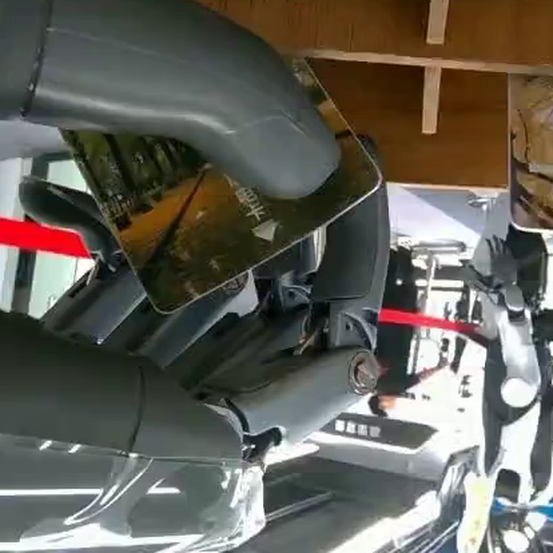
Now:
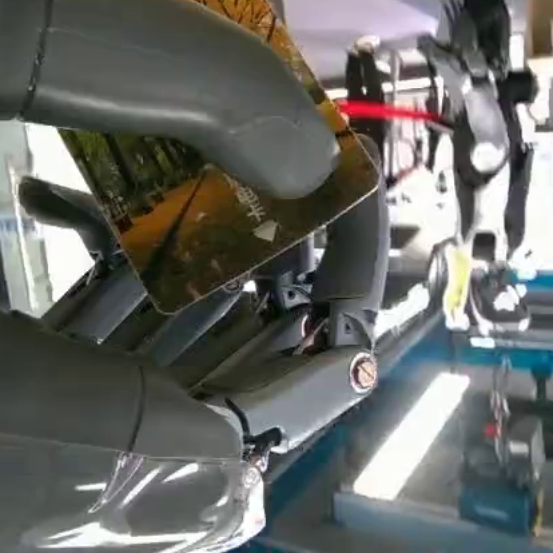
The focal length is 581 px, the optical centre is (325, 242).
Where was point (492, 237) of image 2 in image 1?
[516, 476]
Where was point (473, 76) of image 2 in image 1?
[510, 311]
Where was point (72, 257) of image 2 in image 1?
hidden
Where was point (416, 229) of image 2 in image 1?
[432, 430]
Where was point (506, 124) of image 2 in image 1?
[539, 360]
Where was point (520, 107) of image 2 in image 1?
out of view
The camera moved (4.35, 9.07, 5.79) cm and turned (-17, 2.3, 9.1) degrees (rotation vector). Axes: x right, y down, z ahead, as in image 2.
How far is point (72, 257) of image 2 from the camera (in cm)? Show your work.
Match in image 1: hidden, so can't triangulate
Depth by eye ≈ 315.9 cm
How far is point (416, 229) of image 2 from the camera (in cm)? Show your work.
Match in image 1: (432, 430)
Lens distortion: small
Without the rotation = (432, 430) rotated by (17, -2.3, -9.1) degrees = (417, 235)
Disparity in y = 235 - 229 = 6 px, too small to triangulate
Depth by eye ≈ 746.0 cm
